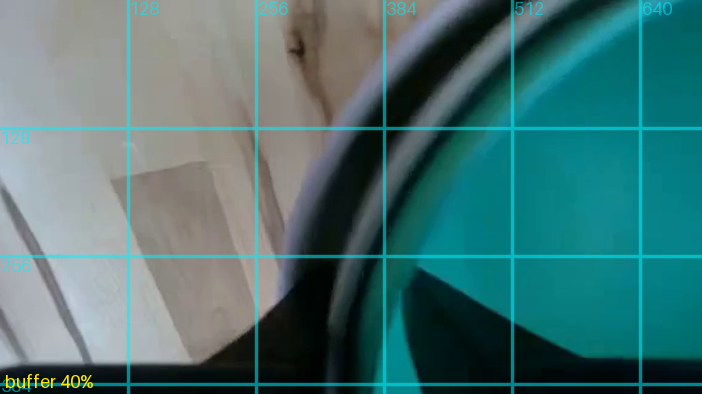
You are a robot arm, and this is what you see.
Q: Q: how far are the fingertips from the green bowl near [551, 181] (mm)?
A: Approx. 76 millimetres.
